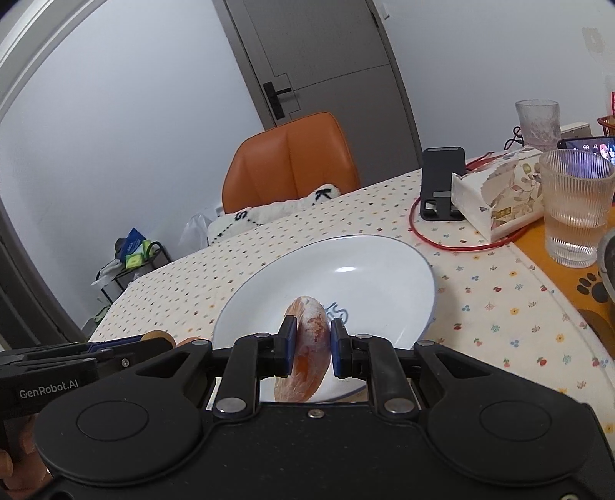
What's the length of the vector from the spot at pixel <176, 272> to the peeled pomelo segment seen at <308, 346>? 50.2 centimetres
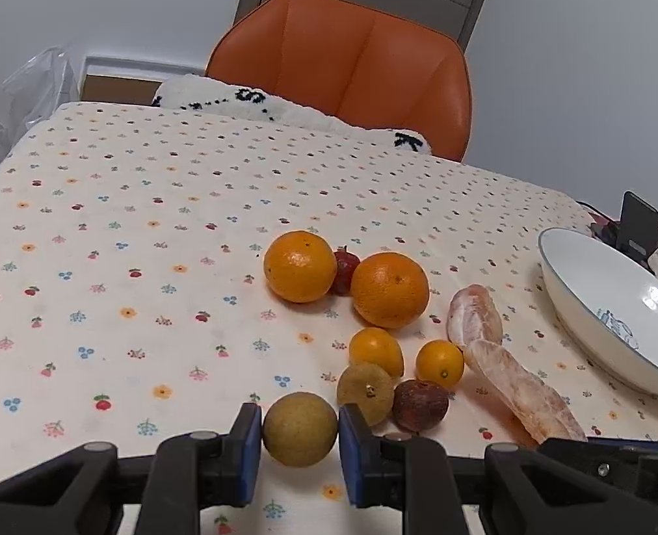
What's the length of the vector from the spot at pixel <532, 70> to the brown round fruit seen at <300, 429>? 161.0 centimetres
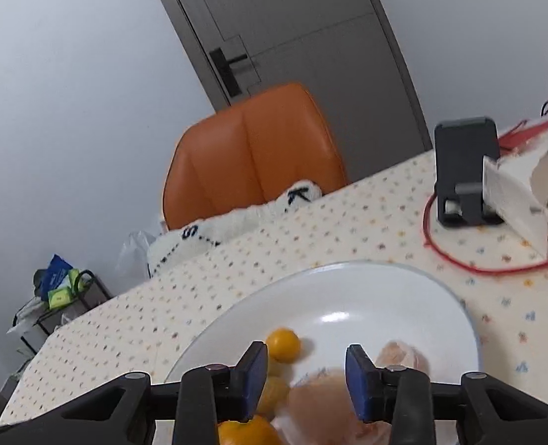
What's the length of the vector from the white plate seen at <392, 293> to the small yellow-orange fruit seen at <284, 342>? 8.1 centimetres
